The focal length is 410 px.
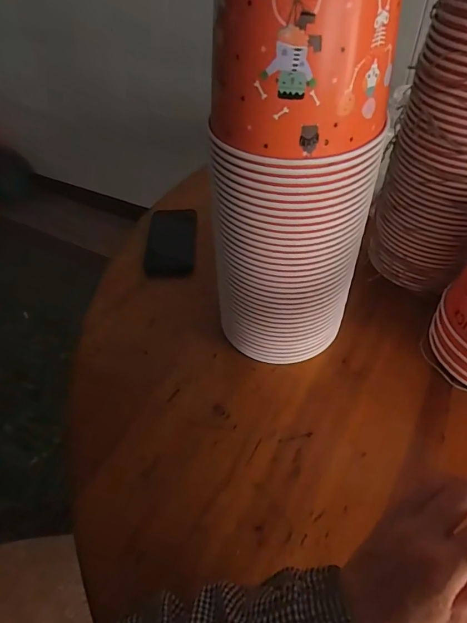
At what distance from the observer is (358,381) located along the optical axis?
1.628ft

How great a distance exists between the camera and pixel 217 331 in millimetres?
550

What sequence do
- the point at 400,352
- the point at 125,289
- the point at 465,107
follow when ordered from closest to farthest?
the point at 465,107
the point at 400,352
the point at 125,289

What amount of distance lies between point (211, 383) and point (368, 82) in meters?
0.347

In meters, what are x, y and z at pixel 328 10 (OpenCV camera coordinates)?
(0.065, -0.206, 0.281)

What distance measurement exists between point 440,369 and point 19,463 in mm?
1148

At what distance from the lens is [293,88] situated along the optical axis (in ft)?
0.931

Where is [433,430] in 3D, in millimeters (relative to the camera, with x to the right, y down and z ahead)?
(220, 131, 451)

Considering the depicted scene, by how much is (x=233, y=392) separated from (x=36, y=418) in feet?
3.106

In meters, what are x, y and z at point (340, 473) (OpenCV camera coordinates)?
(0.111, 0.167, 0.424)

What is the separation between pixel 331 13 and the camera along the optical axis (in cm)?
28.2

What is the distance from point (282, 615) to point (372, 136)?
355 millimetres

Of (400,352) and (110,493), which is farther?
(400,352)

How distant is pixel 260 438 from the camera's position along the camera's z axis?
0.449 metres

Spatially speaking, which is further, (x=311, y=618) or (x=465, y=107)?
(x=465, y=107)

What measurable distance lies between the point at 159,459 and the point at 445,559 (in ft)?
0.916

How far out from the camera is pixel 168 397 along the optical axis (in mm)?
485

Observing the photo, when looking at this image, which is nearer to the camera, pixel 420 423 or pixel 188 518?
pixel 188 518

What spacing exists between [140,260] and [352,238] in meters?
0.334

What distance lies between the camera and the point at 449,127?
0.437 metres

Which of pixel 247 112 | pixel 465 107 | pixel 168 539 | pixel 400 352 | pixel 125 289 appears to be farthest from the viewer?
pixel 125 289

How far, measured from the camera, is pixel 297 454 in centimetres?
43.6

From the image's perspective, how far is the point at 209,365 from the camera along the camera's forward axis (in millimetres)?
514
